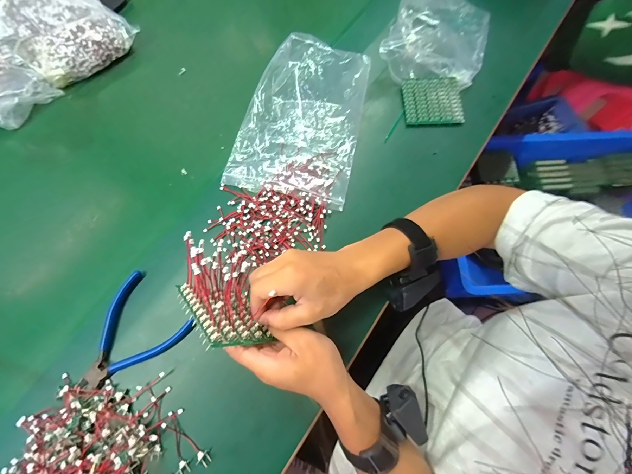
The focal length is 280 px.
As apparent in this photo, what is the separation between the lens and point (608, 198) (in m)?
0.849

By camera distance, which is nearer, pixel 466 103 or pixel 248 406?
pixel 248 406

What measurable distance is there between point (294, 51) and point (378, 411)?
48.8cm

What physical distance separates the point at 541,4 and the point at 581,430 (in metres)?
0.870

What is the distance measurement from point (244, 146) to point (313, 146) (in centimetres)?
10.1

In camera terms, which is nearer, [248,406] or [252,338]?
[252,338]

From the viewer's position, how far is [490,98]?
1.500 feet

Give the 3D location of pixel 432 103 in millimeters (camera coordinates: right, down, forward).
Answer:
(181, -208, 436)

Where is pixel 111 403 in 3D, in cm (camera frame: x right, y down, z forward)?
(-23.5, 19.1, 32.0)

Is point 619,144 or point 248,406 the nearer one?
point 248,406

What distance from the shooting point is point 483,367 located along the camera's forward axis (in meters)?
0.330

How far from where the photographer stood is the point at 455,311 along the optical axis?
55.4 cm

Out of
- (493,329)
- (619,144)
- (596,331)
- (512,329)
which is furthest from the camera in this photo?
(619,144)

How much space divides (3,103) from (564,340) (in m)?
0.788

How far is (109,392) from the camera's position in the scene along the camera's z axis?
1.066ft

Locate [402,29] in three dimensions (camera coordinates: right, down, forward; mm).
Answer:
(149, -359, 484)

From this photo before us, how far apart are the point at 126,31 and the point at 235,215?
1.275 feet

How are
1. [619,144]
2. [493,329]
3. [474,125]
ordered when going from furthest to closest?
[619,144], [474,125], [493,329]

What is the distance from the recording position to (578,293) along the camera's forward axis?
262mm

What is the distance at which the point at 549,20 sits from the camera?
0.654 metres

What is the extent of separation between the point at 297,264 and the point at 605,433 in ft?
0.876

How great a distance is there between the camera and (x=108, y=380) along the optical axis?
33.1 cm

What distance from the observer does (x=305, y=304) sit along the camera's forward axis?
0.887ft
